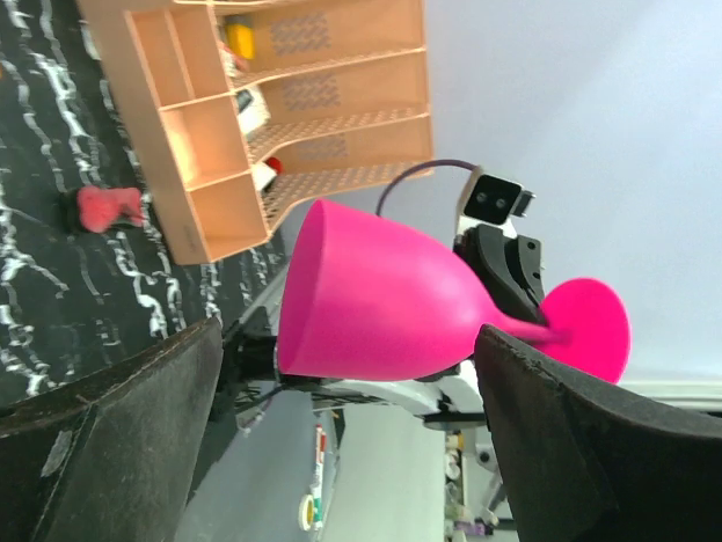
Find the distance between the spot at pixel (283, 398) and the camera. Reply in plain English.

From the look of it, the spot at pixel (283, 398) is 77.5 centimetres from the camera.

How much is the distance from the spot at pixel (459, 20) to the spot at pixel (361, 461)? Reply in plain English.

The 3D distance between the spot at pixel (459, 20) and the spot at pixel (361, 461) comes to 291.6 centimetres.

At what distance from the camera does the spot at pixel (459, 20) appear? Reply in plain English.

The distance between the lens and the spot at pixel (459, 20) is 66.1 centimetres.

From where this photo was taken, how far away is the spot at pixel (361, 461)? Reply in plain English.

From where the picture was taken, the spot at pixel (361, 461) is about 305.7 centimetres away.

